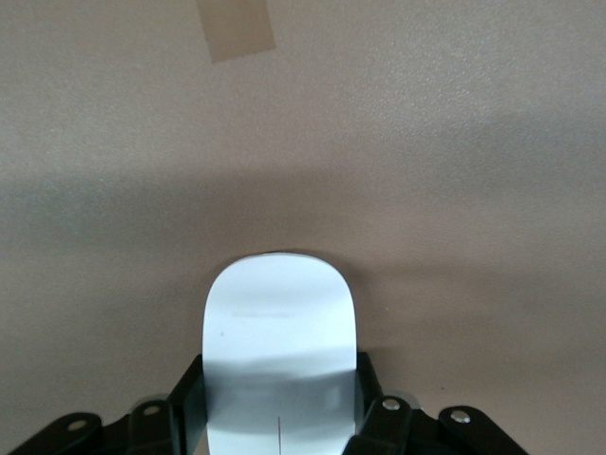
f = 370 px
<question>Tell me if the mouse located at [278, 312] is nearer to the camera than 6 centimetres. (yes/no)</question>
<answer>No</answer>
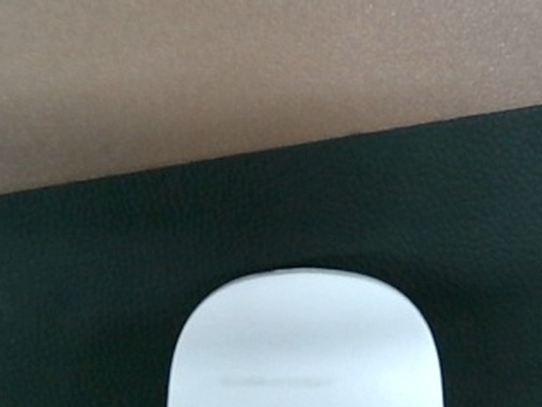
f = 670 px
<question>Tell me if the spot at [179, 356] is nearer to the camera than 20 centimetres. (yes/no)</question>
<answer>Yes</answer>
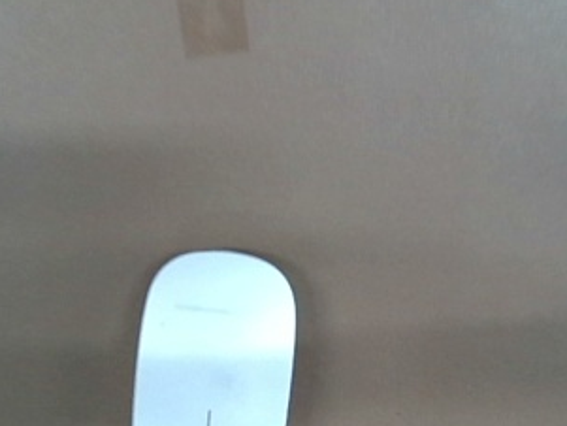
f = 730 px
<question>Tell me if the spot at [55, 334] is nearer to the camera than 18 centimetres. (yes/no)</question>
<answer>No</answer>
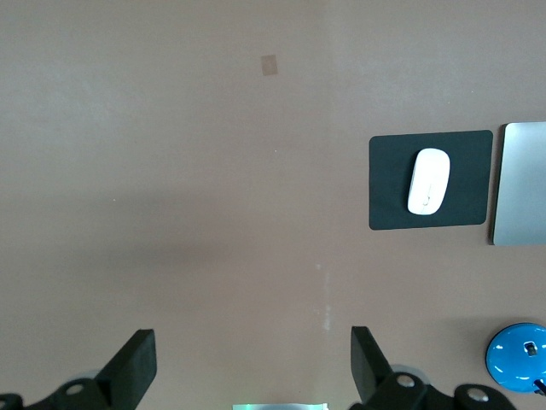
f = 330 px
<question>Tell me if the white oval mouse located at [428, 181] is nearer to the camera than 32 centimetres. (yes/no)</question>
<answer>No</answer>
